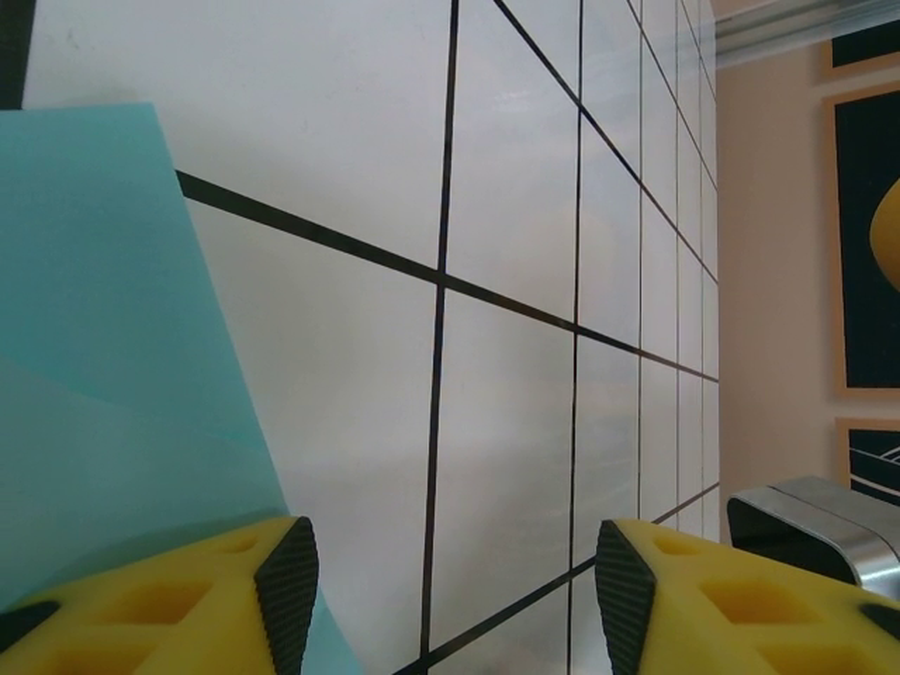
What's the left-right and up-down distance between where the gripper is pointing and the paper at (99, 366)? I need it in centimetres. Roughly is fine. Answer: left: 5; up: 3
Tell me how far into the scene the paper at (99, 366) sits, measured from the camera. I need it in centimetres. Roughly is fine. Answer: 8
